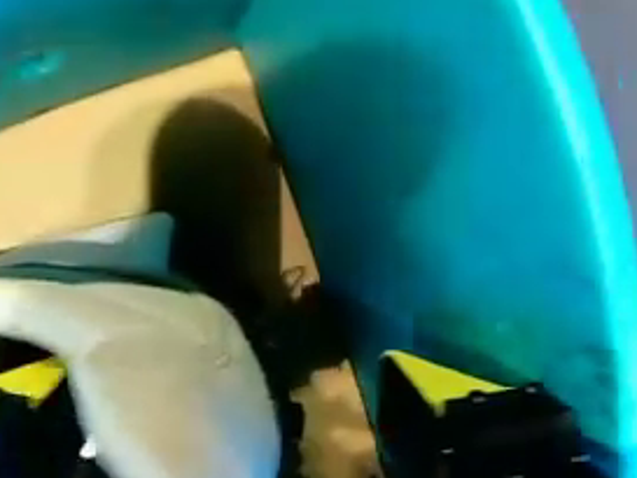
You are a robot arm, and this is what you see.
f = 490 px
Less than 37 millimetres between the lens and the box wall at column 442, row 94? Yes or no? No.
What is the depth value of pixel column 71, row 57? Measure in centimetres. 11.8 centimetres, roughly.
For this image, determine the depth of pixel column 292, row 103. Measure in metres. Somewhere near 0.145 metres.
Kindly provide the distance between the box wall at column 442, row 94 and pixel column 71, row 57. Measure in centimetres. Straight line: 10.2 centimetres.
